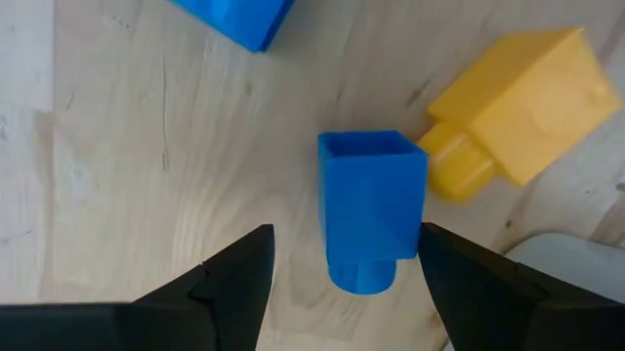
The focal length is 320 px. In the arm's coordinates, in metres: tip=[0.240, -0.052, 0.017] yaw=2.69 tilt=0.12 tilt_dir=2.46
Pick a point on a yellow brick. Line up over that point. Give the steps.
Yellow brick: at (513, 117)
Where the gripper would land: (344, 233)
Offset right in the image ≈ 0.045 m
Offset up in the image ≈ 0.042 m
Image right, in the arm's axes = (cos(yaw), sin(yaw)) = (cos(2.69), sin(2.69)) = (-0.900, 0.436)
Image up, in the arm's axes = (-sin(yaw), cos(yaw)) = (-0.436, -0.900)
Move = offset right × image right + offset up × image up = 0.045 × (-0.900, 0.436) + 0.042 × (-0.436, -0.900) = (-0.059, -0.018) m
New position = tip + move = (0.240, -0.052) + (-0.059, -0.018) = (0.181, -0.070) m
Distance to move = √((-0.059)² + (-0.018)²) = 0.062 m
Lined up before moving (within 0.02 m)? 0.062 ≥ 0.02, so no
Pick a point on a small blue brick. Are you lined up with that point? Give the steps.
Small blue brick: at (371, 209)
Where the gripper would land: (344, 233)
Offset right in the image ≈ 0.004 m
Offset up in the image ≈ 0.016 m
Image right, in the arm's axes = (cos(yaw), sin(yaw)) = (cos(2.69), sin(2.69)) = (-0.900, 0.436)
Image up, in the arm's axes = (-sin(yaw), cos(yaw)) = (-0.436, -0.900)
Move = offset right × image right + offset up × image up = 0.004 × (-0.900, 0.436) + 0.016 × (-0.436, -0.900) = (-0.011, -0.013) m
New position = tip + move = (0.240, -0.052) + (-0.011, -0.013) = (0.229, -0.065) m
Distance to move = √((-0.011)² + (-0.013)²) = 0.017 m
Lined up (within 0.02 m)? 0.017 < 0.02, so yes
